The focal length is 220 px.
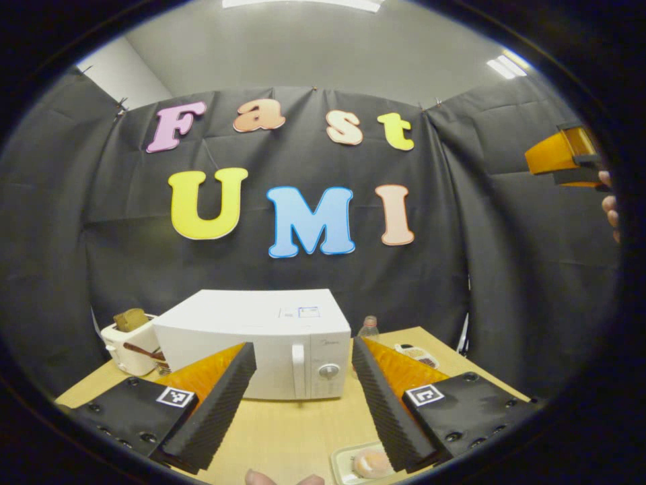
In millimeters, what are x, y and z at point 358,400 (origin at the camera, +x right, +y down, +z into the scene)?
(105, 455, 402)

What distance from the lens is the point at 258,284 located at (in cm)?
81.8

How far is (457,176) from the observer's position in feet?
3.088

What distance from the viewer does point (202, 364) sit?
9.4cm

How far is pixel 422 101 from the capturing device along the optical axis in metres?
1.110

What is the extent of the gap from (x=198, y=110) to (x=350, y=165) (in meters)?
0.881

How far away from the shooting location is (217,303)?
0.504 m

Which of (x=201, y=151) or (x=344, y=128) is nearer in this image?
(x=201, y=151)

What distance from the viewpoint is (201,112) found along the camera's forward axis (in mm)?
787

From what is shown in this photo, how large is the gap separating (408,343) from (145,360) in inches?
35.66

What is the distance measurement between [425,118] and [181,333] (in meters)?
1.701

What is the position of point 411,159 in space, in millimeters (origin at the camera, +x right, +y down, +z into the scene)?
(502, -517, 1045)

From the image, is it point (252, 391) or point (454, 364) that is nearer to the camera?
point (252, 391)

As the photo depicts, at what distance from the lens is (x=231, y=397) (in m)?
0.076

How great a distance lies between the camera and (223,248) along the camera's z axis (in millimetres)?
784

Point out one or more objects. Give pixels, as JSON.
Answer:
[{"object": "white toaster", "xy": [131, 362]}, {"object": "wooden tabletop", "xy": [280, 431]}, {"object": "small tray", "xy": [344, 465]}, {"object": "food", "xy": [371, 463]}]

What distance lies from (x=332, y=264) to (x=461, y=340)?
0.925 meters

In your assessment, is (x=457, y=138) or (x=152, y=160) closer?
(x=152, y=160)
